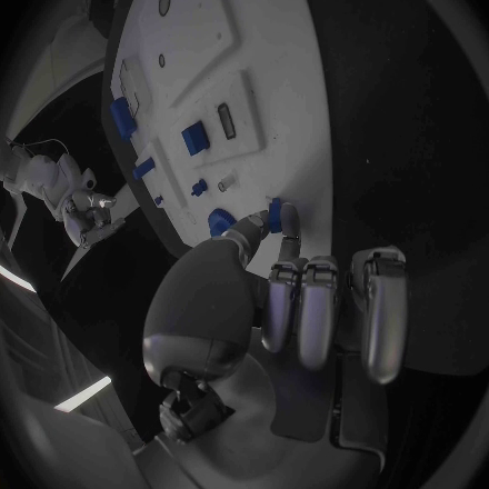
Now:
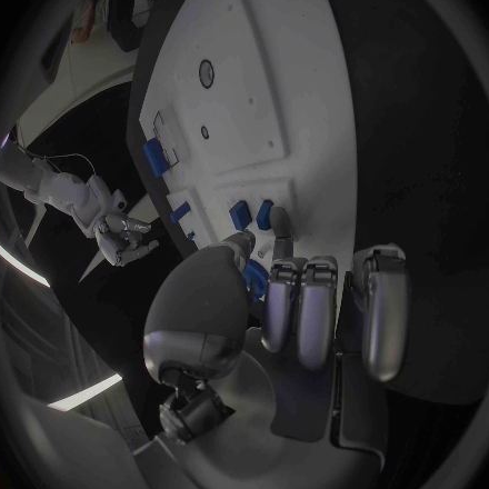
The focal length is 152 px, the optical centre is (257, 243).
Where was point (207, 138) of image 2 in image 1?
[163, 66]
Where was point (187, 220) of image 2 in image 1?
[152, 179]
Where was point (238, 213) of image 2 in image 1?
[191, 133]
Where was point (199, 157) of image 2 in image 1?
[159, 96]
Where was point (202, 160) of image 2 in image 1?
[162, 98]
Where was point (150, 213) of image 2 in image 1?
[130, 203]
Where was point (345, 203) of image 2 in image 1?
[309, 79]
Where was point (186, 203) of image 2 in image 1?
[150, 159]
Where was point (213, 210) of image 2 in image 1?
[176, 157]
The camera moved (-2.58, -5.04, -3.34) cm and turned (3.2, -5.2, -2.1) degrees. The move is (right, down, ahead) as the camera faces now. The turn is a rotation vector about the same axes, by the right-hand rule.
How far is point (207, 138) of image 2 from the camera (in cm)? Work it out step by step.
Same point in image 1: (163, 66)
Lens distortion: too large to triangulate
Depth by eye ≈ 14.3 cm
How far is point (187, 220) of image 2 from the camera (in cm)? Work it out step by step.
Same point in image 1: (152, 179)
Lens distortion: too large to triangulate
Depth by eye ≈ 30.9 cm
